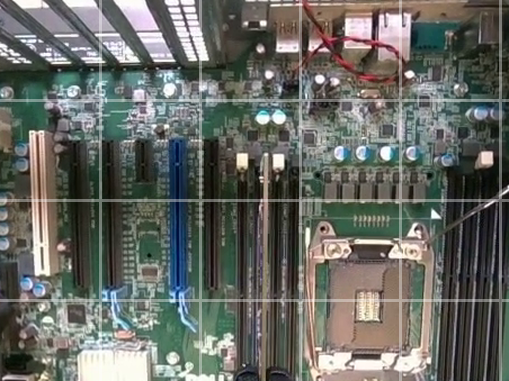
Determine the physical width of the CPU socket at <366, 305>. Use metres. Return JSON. {"value_m": 0.077}
